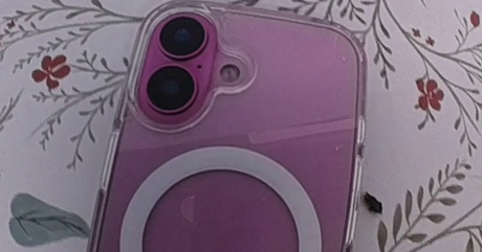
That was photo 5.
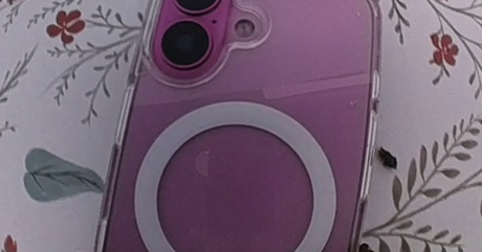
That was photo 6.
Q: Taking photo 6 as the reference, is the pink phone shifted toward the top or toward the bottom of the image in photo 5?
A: toward the bottom
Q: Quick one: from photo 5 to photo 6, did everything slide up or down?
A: up
